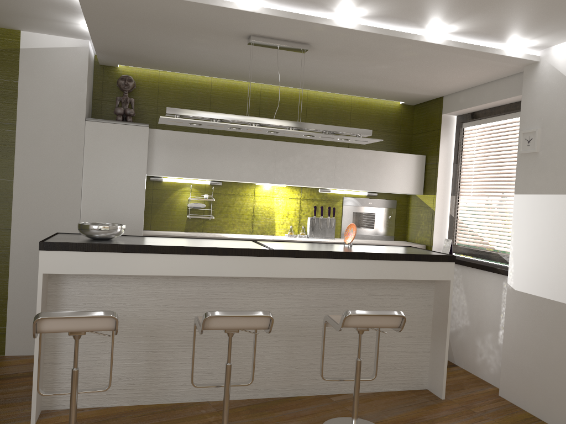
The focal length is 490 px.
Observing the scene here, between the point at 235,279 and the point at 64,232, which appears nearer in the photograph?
the point at 235,279

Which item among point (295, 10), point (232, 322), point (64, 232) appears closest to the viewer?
point (232, 322)

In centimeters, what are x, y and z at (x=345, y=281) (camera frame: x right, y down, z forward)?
(48, 54, 378)

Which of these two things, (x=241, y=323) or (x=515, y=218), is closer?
(x=241, y=323)

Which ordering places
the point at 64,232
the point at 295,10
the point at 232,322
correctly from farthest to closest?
1. the point at 64,232
2. the point at 295,10
3. the point at 232,322

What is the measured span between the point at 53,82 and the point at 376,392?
372 centimetres

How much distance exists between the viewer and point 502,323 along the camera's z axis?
4150 millimetres

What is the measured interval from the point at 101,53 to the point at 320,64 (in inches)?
75.8

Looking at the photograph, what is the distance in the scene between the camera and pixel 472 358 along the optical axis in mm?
4487

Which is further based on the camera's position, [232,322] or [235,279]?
[235,279]

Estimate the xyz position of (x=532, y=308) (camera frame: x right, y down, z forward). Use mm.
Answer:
(1884, 730, 3708)

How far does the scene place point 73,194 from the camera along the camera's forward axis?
427 centimetres

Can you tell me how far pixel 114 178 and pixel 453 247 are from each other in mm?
3424

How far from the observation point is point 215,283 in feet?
11.5

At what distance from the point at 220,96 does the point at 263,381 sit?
2.88m

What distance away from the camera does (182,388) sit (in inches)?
136

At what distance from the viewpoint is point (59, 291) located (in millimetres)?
3213

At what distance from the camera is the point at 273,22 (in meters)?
3.30

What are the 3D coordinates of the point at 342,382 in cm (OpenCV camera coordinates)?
(47, 133, 381)

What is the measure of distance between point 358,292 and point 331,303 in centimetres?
24

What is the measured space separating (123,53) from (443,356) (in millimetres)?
3686

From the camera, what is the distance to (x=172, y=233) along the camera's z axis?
15.7 ft

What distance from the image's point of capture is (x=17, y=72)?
4103 millimetres
